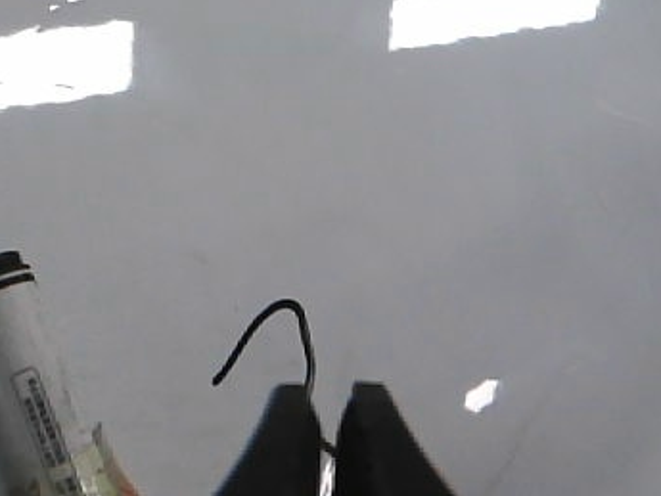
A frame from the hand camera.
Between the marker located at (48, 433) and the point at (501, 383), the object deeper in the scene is the point at (501, 383).
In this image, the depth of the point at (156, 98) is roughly 28.7 centimeters.
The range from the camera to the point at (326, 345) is 29.5 centimeters.
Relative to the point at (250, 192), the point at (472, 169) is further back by 6.2 centimeters.
